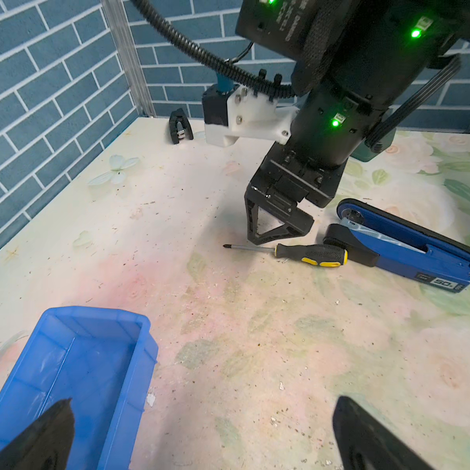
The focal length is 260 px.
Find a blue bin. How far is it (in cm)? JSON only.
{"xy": [78, 366], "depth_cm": 31.6}
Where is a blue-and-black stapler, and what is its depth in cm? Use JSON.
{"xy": [412, 247], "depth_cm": 29.5}
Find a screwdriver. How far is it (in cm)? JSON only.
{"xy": [311, 253], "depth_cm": 32.3}
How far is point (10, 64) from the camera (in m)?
0.478
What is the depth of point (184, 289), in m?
0.354
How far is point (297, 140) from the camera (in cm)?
22.2
